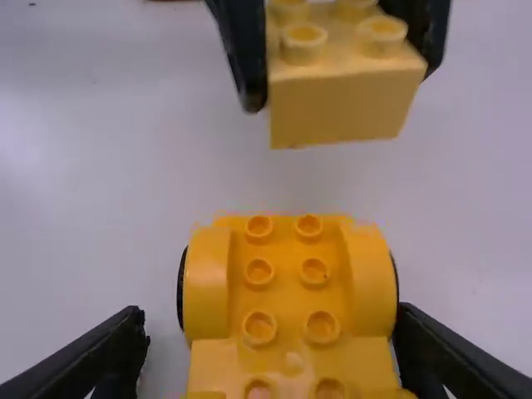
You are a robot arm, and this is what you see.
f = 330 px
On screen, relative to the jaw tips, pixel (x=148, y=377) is lower.
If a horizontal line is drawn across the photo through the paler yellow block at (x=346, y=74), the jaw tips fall below it.
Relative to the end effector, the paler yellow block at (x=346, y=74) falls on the right.
